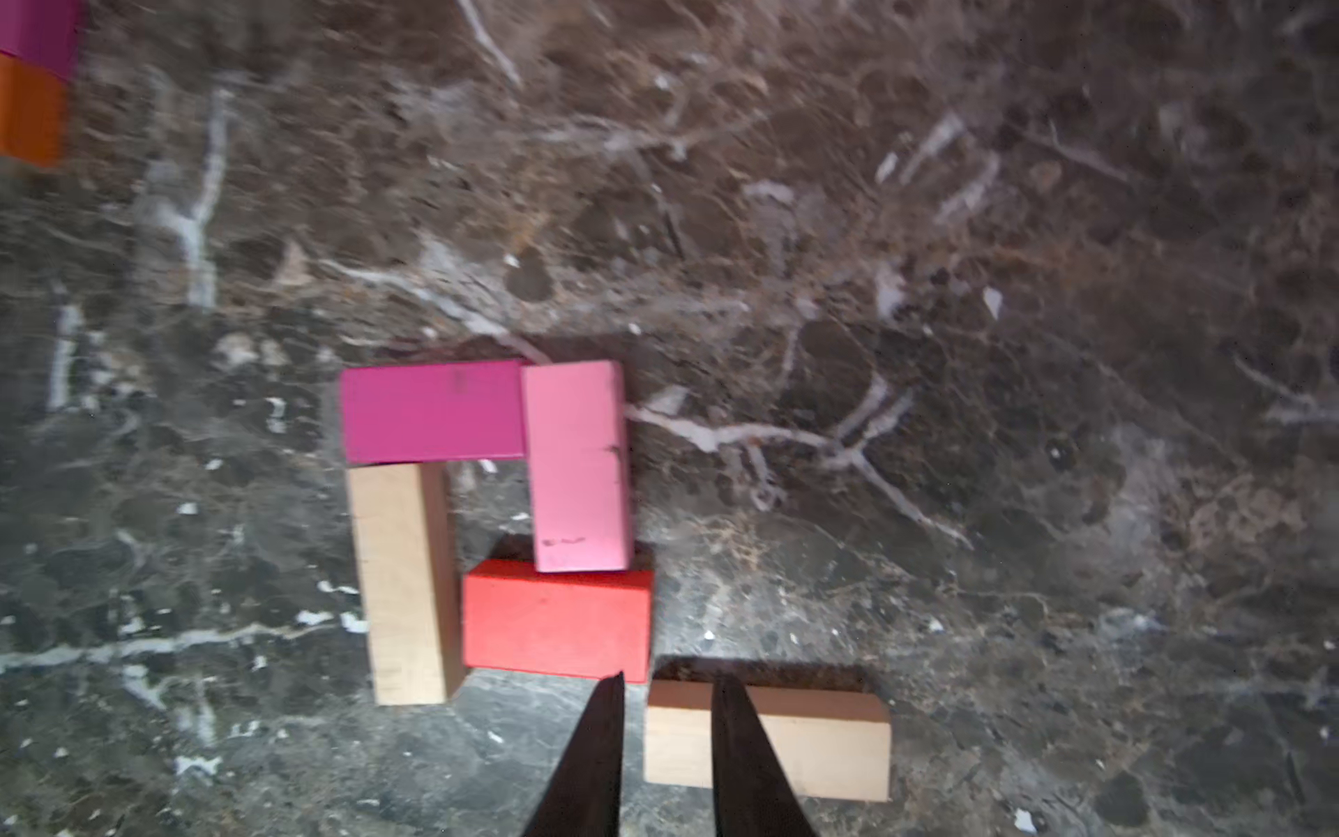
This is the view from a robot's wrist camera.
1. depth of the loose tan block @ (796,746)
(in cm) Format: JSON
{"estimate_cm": 14.5}
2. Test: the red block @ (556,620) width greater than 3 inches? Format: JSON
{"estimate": false}
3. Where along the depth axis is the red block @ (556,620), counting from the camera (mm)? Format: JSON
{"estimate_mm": 149}
